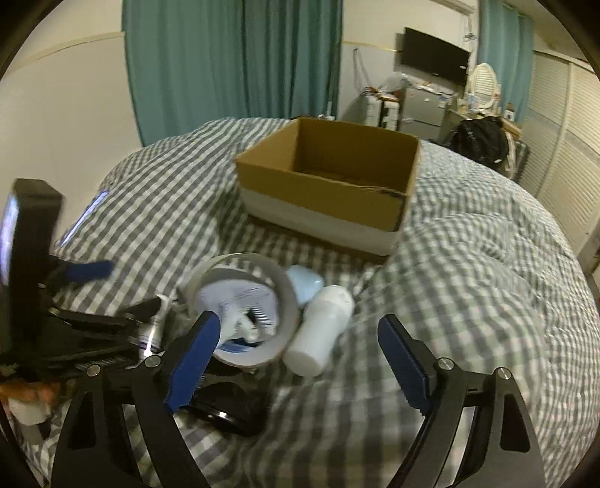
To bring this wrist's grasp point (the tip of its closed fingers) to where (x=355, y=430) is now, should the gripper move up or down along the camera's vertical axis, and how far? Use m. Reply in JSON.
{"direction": "down", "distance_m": 0.058}

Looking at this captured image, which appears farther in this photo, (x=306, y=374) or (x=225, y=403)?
(x=306, y=374)

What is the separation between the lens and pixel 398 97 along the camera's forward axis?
1.542m

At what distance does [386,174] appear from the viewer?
368 millimetres

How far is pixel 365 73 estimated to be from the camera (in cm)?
163.2

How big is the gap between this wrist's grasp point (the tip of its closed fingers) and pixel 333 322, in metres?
0.075

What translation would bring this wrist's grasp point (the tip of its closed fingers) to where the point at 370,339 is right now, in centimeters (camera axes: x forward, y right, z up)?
(2.7, 5.1, -2.7)

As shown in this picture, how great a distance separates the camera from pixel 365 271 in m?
0.273

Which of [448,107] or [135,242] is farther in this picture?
[448,107]

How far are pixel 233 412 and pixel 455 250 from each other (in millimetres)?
250

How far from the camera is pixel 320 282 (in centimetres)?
26.2

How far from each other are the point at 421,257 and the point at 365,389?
0.532 feet

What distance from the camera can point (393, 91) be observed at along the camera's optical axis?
62.81 inches

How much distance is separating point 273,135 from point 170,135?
3.356ft

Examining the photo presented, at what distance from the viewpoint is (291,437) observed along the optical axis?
0.109 metres

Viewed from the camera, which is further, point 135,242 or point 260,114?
point 260,114

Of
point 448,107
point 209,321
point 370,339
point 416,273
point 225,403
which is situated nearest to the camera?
point 209,321

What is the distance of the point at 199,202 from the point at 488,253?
0.415 metres

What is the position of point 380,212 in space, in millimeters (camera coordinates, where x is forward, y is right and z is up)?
(224, 83, 40)

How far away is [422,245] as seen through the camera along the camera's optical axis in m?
0.242

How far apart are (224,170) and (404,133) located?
318 millimetres

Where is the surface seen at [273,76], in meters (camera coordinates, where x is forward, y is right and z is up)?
(1.801, -0.259, 1.730)

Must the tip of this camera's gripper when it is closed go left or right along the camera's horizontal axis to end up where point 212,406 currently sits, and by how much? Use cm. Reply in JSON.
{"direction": "left", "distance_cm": 6.0}

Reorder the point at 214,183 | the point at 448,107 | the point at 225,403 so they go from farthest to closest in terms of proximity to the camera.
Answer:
the point at 448,107
the point at 214,183
the point at 225,403

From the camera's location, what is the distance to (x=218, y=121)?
48.7cm

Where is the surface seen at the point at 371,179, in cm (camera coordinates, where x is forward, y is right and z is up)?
(39.0, 12.9, 13.1)
